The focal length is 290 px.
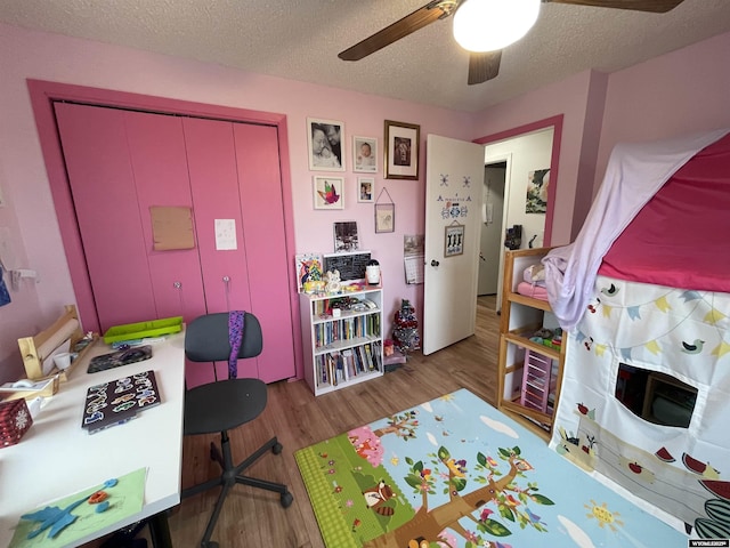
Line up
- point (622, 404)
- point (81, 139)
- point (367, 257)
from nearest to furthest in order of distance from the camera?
point (622, 404) → point (81, 139) → point (367, 257)

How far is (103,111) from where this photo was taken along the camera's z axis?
1.68 metres

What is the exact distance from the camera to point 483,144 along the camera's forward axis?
2945 millimetres

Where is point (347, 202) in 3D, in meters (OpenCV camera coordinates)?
(-0.15, -0.61, 2.48)

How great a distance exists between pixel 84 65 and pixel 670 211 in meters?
3.15

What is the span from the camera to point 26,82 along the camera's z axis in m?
1.51

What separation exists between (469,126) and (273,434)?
3282mm

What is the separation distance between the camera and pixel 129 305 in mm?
1886

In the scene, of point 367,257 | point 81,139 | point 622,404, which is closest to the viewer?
point 622,404

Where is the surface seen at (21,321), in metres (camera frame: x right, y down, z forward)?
(-1.72, 0.24, 1.45)

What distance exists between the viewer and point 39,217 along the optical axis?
1.62m

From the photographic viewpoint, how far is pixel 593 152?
2266mm

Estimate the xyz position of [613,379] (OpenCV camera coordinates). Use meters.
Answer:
(1.22, 0.52, 1.42)

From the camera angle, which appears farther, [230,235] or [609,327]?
[230,235]

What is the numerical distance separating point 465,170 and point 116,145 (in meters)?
2.70

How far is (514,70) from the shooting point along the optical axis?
2066 millimetres

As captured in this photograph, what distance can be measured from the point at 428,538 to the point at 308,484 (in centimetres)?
63

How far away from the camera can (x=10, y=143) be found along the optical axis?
4.99 ft

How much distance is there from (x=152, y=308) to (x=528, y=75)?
3162 millimetres

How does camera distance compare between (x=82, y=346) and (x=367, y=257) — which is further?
(x=367, y=257)

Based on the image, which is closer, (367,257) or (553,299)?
(553,299)

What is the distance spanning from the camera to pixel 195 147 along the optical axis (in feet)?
6.29

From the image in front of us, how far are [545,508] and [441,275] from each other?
1.81 m
